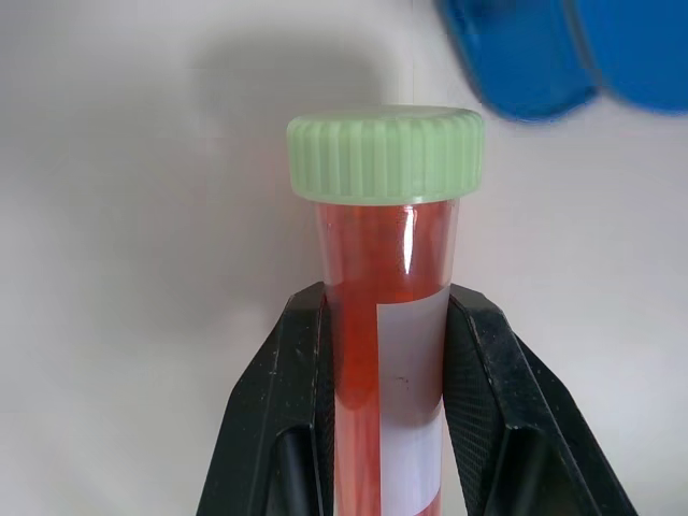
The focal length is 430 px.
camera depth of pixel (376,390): 3.2 inches
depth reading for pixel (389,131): 2.5 inches
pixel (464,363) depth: 2.9 inches
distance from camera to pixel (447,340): 3.3 inches
